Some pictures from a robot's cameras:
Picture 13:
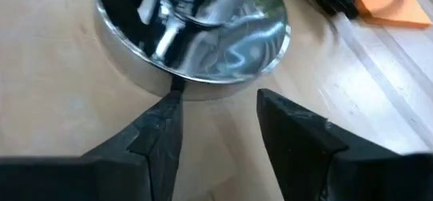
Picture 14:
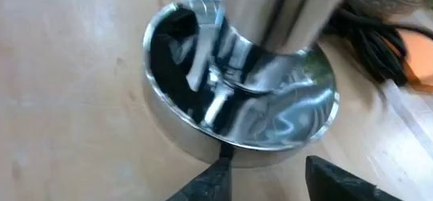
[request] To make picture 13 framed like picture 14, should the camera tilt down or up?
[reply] up
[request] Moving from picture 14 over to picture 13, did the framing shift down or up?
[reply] down
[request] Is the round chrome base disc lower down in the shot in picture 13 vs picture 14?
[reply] no
